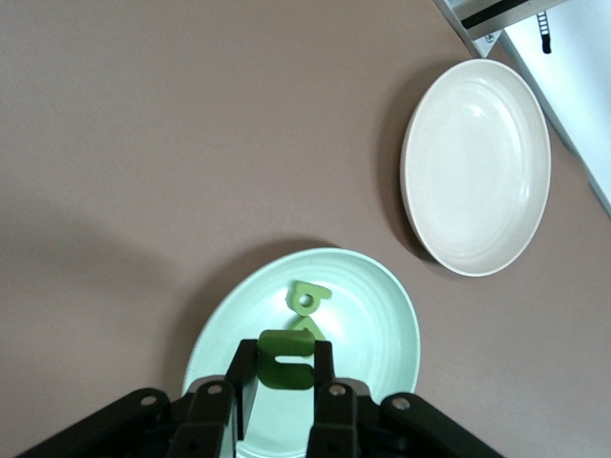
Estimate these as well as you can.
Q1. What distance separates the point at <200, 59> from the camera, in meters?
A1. 0.245 meters

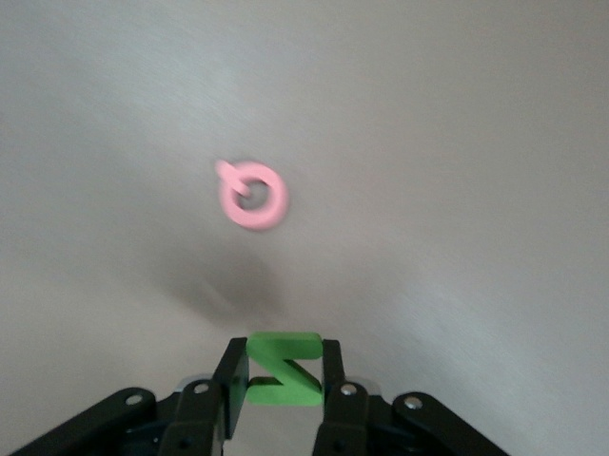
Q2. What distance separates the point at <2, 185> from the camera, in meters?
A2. 0.185 meters

